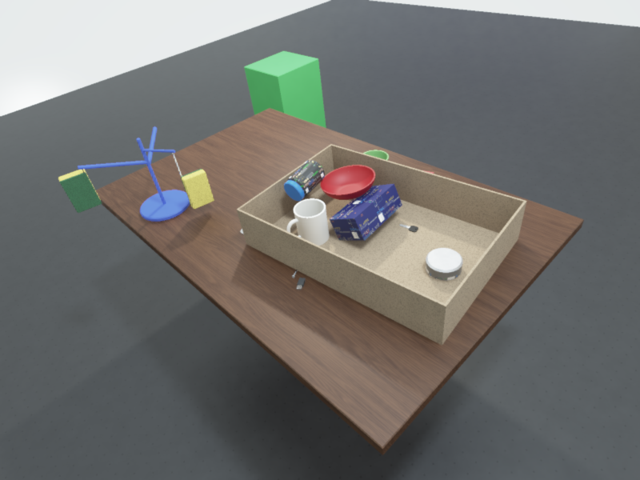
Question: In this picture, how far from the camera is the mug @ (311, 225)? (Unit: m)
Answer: Around 1.1m.

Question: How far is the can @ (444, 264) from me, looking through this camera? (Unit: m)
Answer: 1.0m from the camera.

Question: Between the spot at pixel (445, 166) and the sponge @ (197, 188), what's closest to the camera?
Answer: Looks like the sponge @ (197, 188).

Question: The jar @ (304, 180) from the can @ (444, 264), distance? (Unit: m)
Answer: roughly 0.4m

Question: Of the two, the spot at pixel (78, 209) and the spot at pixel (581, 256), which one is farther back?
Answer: The farther one is the spot at pixel (581, 256).

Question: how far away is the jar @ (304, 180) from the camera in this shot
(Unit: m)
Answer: The depth is 1.2m.

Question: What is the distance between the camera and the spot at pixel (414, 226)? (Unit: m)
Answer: The spot at pixel (414, 226) sits about 1.2m away.

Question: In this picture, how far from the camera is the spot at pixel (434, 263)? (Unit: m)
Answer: About 1.0m.

